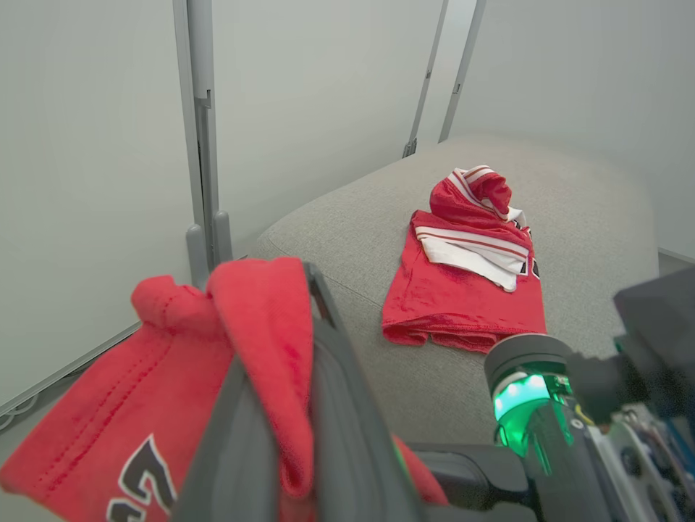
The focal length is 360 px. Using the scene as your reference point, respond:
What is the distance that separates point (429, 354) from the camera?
0.413 meters

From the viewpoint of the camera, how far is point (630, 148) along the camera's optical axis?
115.7cm

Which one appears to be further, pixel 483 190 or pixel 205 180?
pixel 205 180

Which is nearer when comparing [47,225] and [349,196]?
[47,225]

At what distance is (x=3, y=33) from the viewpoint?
33.6 cm

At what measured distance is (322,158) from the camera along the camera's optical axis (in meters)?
1.043

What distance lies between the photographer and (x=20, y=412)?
55.3 centimetres

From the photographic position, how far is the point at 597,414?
87mm

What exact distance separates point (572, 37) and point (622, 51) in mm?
142

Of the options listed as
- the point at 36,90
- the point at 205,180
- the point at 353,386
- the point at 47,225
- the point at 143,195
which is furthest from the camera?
the point at 205,180

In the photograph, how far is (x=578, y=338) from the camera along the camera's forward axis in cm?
41.2

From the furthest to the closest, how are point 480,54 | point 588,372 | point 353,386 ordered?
point 480,54
point 588,372
point 353,386

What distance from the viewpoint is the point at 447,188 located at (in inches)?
18.80

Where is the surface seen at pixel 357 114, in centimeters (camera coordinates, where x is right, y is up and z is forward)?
(3.1, 45.9, 110.4)

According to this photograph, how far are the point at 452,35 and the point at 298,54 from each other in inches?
31.58

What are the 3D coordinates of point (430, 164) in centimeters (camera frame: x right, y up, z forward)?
(18.4, 21.6, 81.8)

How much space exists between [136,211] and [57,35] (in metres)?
0.281

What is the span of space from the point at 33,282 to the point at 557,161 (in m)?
1.155

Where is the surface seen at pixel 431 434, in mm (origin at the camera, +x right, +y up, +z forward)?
(97, -203, 431)

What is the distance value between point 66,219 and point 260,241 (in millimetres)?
297

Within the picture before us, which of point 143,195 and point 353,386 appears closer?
point 353,386

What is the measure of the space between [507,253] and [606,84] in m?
1.019

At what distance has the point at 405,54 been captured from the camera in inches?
47.30
